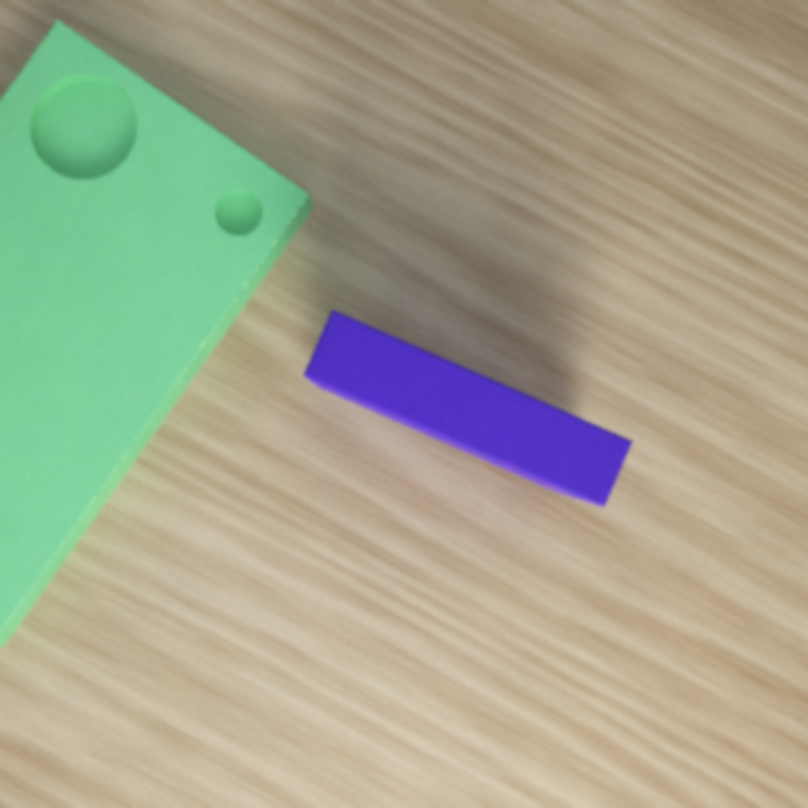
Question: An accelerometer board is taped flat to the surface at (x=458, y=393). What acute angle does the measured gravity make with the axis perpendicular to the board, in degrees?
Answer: 0

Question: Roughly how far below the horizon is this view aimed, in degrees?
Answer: 88

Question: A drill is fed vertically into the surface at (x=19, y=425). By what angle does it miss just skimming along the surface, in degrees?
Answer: 90

